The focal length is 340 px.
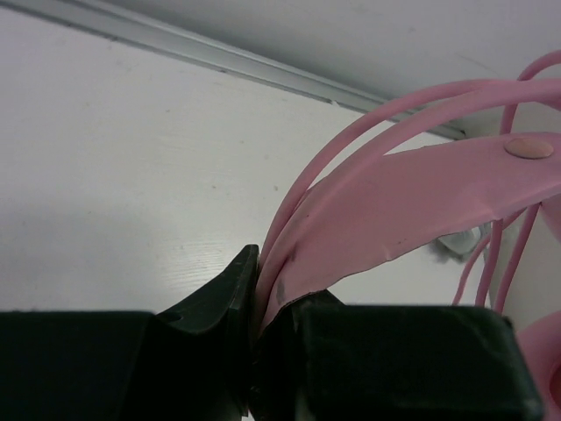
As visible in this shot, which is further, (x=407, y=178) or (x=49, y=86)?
(x=49, y=86)

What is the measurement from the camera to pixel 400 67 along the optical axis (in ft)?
2.06

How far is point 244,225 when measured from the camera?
456mm

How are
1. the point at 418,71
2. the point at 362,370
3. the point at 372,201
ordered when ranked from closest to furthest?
1. the point at 362,370
2. the point at 372,201
3. the point at 418,71

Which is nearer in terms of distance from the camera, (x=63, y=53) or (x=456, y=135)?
(x=63, y=53)

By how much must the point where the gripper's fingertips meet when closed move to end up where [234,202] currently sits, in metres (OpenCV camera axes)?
(-0.055, -0.028, 0.301)

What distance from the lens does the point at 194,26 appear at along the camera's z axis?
0.48m

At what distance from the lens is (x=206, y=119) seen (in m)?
0.44

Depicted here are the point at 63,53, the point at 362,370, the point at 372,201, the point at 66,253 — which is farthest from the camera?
the point at 63,53

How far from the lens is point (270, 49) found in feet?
1.78

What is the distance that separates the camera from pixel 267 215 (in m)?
0.48

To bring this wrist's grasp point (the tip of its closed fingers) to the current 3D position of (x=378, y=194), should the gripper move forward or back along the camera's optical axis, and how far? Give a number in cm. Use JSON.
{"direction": "back", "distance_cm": 5.3}

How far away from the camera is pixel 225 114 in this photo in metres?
0.46

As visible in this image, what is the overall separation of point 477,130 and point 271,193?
731 millimetres

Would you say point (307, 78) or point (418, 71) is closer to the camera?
point (307, 78)

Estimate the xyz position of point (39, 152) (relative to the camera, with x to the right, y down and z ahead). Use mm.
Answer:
(-235, -57, 331)

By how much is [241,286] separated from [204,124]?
0.38m

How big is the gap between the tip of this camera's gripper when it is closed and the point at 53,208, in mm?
283

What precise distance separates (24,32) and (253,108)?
0.27m

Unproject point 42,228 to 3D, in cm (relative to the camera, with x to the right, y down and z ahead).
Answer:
(-22.7, 1.8, 32.3)

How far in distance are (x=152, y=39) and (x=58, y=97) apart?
5.58 inches

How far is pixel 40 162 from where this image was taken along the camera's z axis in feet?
1.08

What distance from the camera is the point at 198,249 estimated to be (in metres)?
0.41

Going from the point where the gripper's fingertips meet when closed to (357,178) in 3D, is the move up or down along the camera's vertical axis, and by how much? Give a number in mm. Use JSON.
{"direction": "up", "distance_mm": 26}

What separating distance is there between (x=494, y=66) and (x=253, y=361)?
766 mm

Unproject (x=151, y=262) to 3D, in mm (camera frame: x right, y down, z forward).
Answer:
(-143, 58, 378)

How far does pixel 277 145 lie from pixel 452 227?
1.441ft
